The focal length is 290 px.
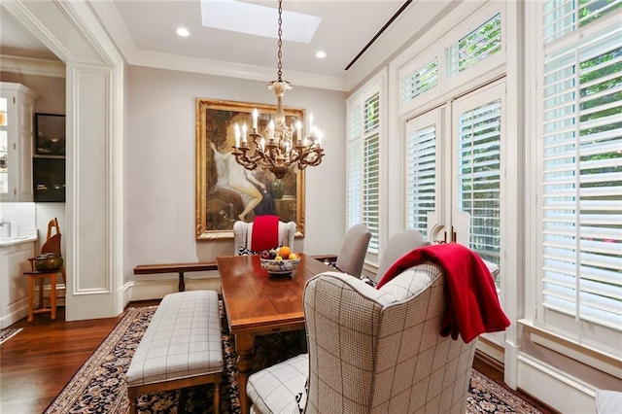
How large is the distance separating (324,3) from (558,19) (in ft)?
6.18

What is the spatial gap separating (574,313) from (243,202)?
3443mm

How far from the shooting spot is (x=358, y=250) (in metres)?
2.48

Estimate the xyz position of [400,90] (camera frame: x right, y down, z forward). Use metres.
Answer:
(0.99, -1.28, 3.20)

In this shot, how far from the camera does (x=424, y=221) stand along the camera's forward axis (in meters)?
2.87

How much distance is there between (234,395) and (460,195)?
2.24m

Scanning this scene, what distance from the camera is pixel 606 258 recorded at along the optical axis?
146 centimetres

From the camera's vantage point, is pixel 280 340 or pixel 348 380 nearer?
pixel 348 380

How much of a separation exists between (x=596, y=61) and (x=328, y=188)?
10.4 feet

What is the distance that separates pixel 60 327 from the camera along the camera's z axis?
9.65 ft

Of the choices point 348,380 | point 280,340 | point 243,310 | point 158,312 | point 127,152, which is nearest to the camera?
point 348,380

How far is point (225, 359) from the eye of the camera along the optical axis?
228 centimetres

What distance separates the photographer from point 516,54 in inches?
74.4

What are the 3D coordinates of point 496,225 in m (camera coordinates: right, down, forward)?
(1.37, 0.14, 2.14)

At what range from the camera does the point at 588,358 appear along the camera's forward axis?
1.54 metres

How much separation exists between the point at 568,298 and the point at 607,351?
272mm

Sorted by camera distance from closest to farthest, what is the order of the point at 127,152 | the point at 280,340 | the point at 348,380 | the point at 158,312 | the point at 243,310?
the point at 348,380 → the point at 243,310 → the point at 158,312 → the point at 280,340 → the point at 127,152

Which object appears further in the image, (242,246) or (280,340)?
(242,246)

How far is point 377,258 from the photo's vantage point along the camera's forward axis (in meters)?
3.60

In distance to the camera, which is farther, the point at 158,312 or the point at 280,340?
the point at 280,340

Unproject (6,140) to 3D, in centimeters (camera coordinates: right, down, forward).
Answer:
(-348, -76, 332)

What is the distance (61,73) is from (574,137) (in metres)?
5.13

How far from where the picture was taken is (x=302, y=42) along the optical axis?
11.1ft
